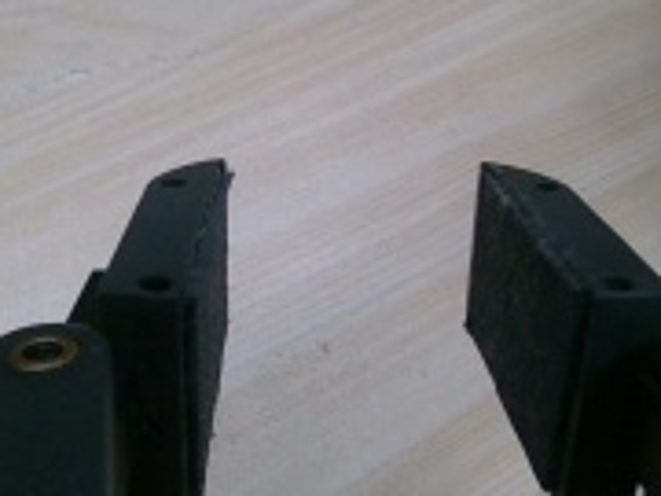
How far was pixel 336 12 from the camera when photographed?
0.236 meters

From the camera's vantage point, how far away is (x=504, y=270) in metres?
0.103

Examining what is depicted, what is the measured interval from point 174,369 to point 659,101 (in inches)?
8.26

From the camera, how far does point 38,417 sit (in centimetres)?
6.5

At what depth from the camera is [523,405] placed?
0.319 feet

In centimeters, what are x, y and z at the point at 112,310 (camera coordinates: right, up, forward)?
(-2.2, -0.6, 7.8)

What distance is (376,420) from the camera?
16.6 cm

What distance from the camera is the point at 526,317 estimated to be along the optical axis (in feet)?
0.315

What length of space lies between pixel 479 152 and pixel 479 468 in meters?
0.088

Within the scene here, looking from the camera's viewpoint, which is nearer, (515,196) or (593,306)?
(593,306)

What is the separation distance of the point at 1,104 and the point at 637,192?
168 millimetres

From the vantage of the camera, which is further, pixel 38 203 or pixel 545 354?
pixel 38 203

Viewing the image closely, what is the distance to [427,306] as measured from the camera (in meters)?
0.184

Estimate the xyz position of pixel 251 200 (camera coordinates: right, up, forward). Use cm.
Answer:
(-1.9, 1.2, 19.1)

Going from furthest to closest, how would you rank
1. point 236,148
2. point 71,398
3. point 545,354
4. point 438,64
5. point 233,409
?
point 438,64 → point 236,148 → point 233,409 → point 545,354 → point 71,398

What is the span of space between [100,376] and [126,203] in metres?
0.118

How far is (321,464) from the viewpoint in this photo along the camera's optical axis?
0.519 ft

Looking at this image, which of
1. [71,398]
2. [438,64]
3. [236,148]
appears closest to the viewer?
[71,398]

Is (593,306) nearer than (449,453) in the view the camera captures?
Yes

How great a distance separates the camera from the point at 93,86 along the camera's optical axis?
200mm

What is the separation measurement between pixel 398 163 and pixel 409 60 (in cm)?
4.0

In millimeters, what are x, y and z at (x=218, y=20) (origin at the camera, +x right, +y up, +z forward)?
(-32, 65, 224)
